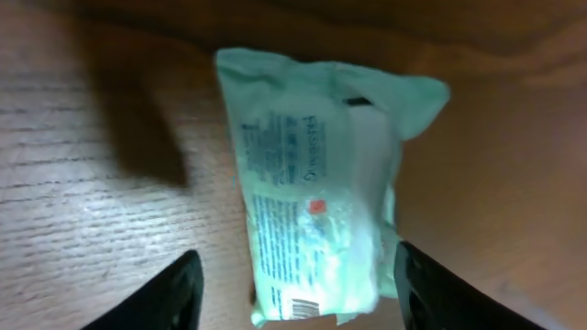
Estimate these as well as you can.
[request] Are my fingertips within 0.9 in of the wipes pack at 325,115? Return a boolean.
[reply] false
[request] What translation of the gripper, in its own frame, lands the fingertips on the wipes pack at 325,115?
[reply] right 0.4 in; up 1.8 in; forward 1.0 in
